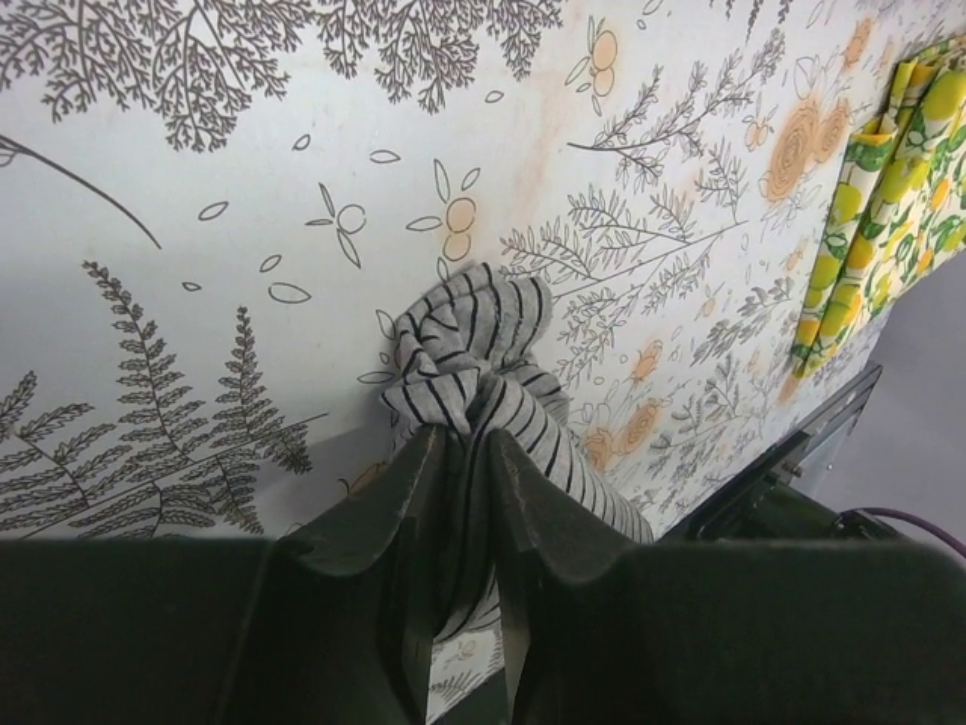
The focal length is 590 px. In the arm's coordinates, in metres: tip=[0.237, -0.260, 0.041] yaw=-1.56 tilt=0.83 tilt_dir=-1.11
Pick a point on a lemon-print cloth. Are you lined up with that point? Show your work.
Lemon-print cloth: pixel (924, 210)
Where the gripper would land if lowered straight down: (407, 401)
Offset right in the image ~ 0.412 m
Offset up in the image ~ -0.022 m (measured parallel to the ground, though from here the point appears above the landing spot)
Image right, in the arm's axes = (cos(yaw), sin(yaw)) = (cos(-1.56), sin(-1.56)) = (0.011, -1.000)
Image up, in the arm's axes = (-sin(yaw), cos(yaw)) = (1.000, 0.011)
Move = offset right * image right + offset up * image up = 0.412 * (0.011, -1.000) + (-0.022) * (1.000, 0.011) = (-0.017, -0.412) m
Goal = tip + move = (0.237, -0.260) + (-0.017, -0.412) = (0.220, -0.672) m
Length of the move = sqrt((-0.017)**2 + (-0.412)**2) = 0.412 m
Lined up (within 0.02 m)? 0.412 >= 0.02, so no
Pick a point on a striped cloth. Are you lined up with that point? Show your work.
Striped cloth: pixel (474, 381)
Where the gripper would land if lowered straight down: (407, 401)
Offset right in the image ~ 0.004 m
Offset up in the image ~ 0.015 m
Image right, in the arm's axes = (cos(yaw), sin(yaw)) = (cos(-1.56), sin(-1.56)) = (0.011, -1.000)
Image up, in the arm's axes = (-sin(yaw), cos(yaw)) = (1.000, 0.011)
Move = offset right * image right + offset up * image up = 0.004 * (0.011, -1.000) + 0.015 * (1.000, 0.011) = (0.015, -0.004) m
Goal = tip + move = (0.237, -0.260) + (0.015, -0.004) = (0.252, -0.264) m
Length of the move = sqrt(0.015**2 + (-0.004)**2) = 0.016 m
Lined up (within 0.02 m)? 0.016 < 0.02, so yes
